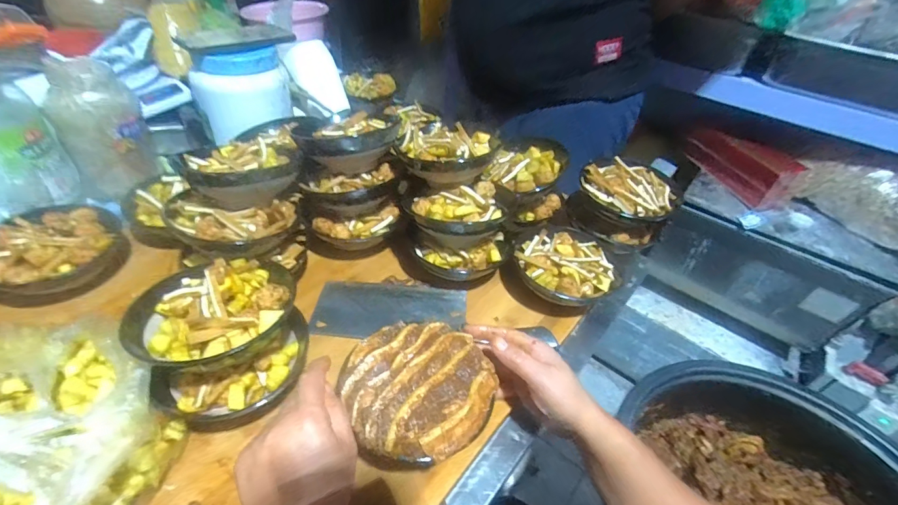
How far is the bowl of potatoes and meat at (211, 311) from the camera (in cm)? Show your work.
Edges: (119, 336), (295, 295)
Real size: about 15.8 cm
Apparent size = sqrt((295 - 119)^2 + (336 - 295)^2) = 181 px
Focal length: about 410 px
Distance from the camera = focal length * real size / apparent size = 410 * 15.8 / 181 = 35.8 cm
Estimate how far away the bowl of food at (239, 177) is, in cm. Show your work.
Edges: (183, 177), (300, 156)
Real size: about 13.1 cm
Apparent size = sqrt((300 - 183)^2 + (177 - 156)^2) = 119 px
Distance from the camera = focal length * real size / apparent size = 410 * 13.1 / 119 = 45.1 cm
